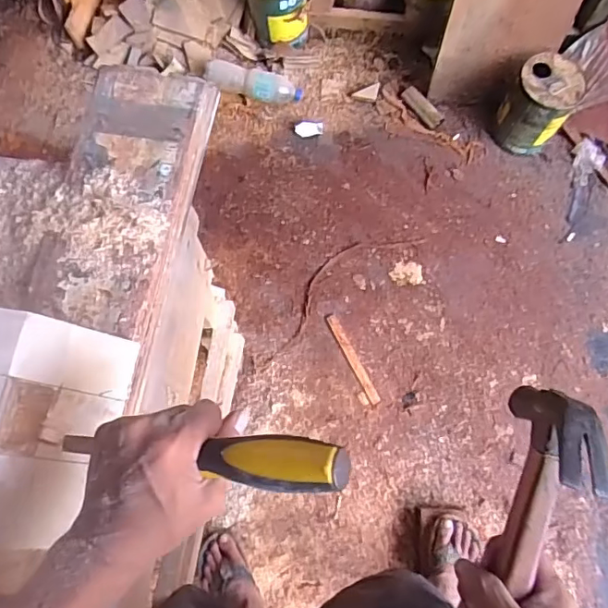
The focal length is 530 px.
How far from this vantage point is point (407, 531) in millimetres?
1230

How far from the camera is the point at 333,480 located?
29.6 centimetres

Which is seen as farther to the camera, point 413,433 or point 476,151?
point 476,151

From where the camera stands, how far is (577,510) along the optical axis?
48.38 inches

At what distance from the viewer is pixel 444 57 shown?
1.46m

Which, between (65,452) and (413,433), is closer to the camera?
(65,452)

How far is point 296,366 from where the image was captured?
133.1cm

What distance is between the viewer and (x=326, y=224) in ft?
4.76

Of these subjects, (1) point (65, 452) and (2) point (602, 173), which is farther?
(2) point (602, 173)

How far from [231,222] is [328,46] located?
26.66 inches

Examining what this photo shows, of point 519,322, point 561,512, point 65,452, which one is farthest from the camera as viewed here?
point 519,322

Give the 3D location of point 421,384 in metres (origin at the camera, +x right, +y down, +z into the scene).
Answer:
(0.298, 0.204, 1.331)

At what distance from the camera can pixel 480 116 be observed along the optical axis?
62.89 inches

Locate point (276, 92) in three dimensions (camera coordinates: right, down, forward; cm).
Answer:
(-8.0, -61.9, 154.3)

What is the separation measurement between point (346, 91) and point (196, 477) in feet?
4.89

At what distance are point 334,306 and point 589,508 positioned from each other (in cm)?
77.4

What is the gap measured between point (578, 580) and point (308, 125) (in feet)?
4.46

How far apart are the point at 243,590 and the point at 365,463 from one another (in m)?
0.39

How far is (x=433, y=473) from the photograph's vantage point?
1270mm

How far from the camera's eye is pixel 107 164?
544 millimetres

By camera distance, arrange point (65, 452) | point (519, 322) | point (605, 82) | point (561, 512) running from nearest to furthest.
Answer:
point (65, 452) < point (561, 512) < point (519, 322) < point (605, 82)

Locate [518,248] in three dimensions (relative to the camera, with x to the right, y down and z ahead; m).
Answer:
(0.592, -0.154, 1.451)

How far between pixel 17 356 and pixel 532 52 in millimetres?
1486
